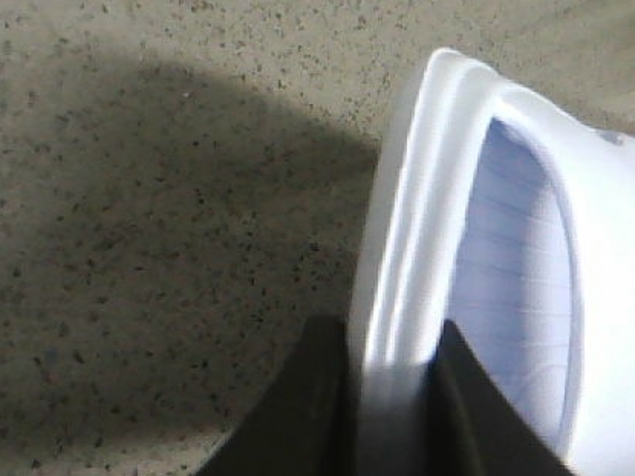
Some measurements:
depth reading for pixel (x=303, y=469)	8 centimeters
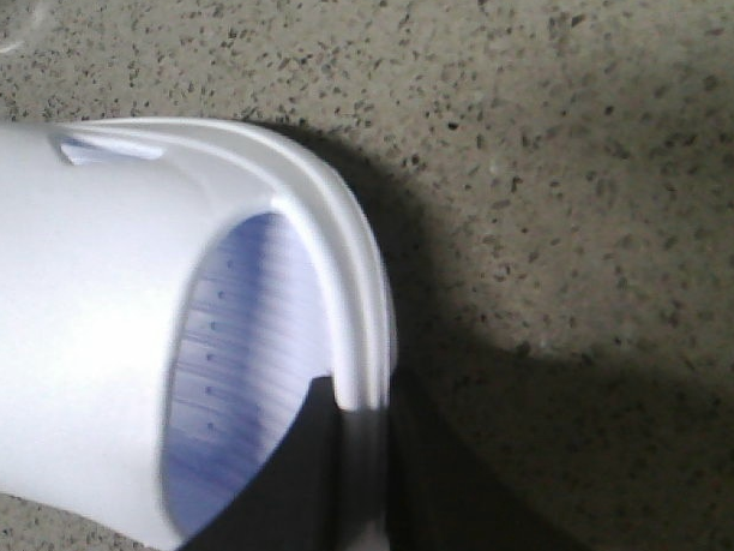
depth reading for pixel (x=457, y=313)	14 centimeters
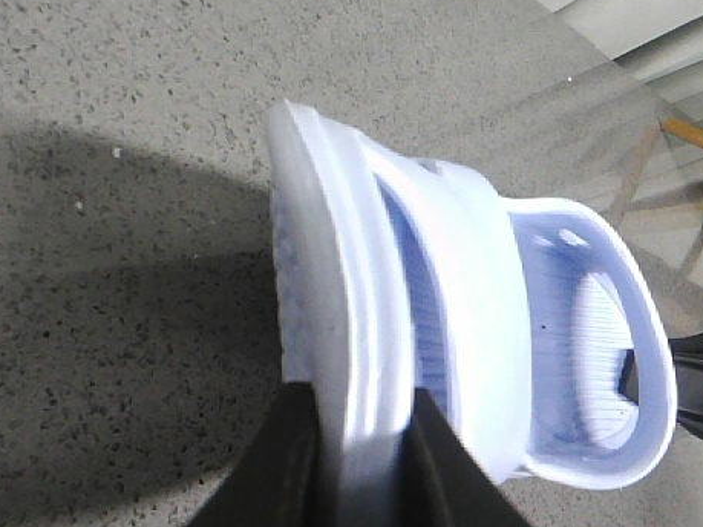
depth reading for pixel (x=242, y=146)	29 centimeters
